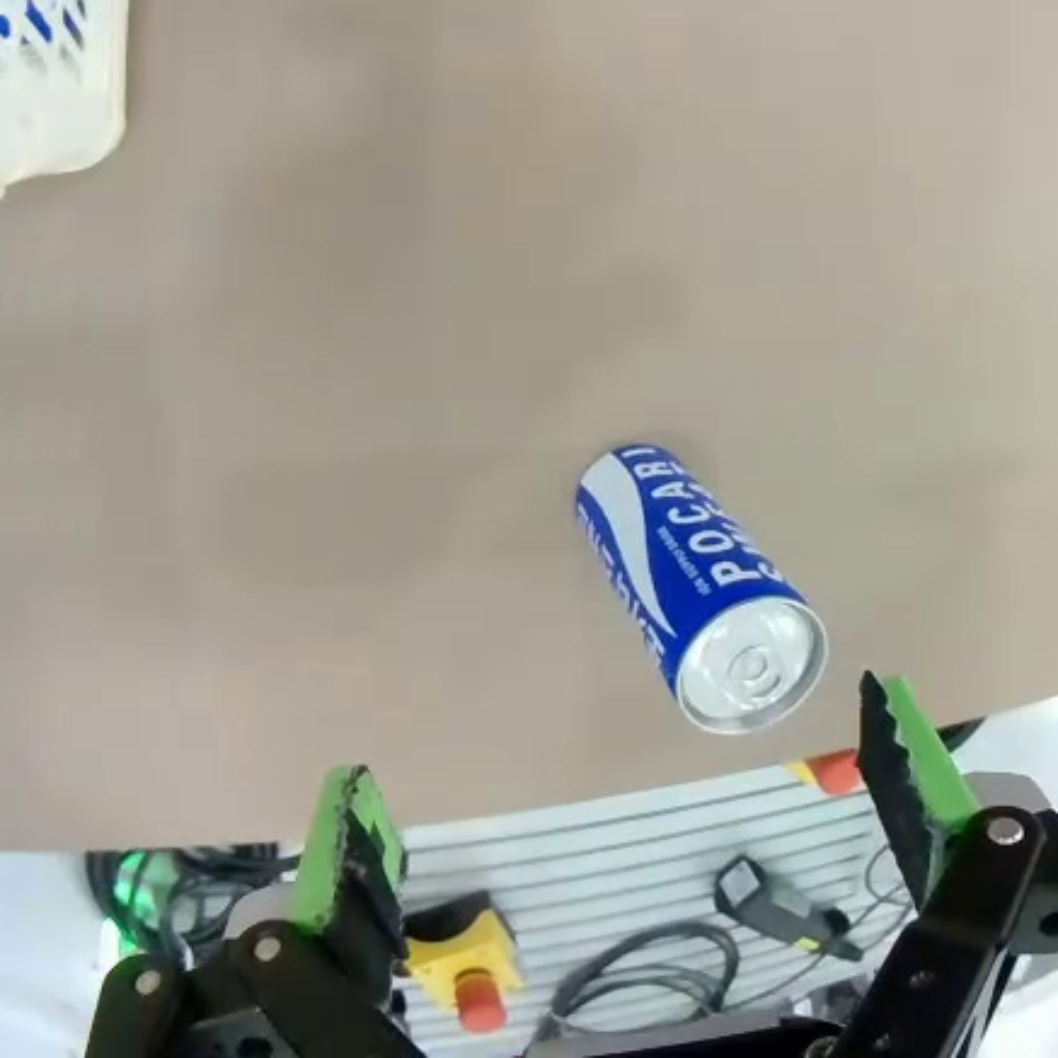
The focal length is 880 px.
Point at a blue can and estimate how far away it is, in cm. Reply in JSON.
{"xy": [696, 589], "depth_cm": 27.4}
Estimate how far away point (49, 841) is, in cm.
36.1
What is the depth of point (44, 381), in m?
0.281
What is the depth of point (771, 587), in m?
0.270
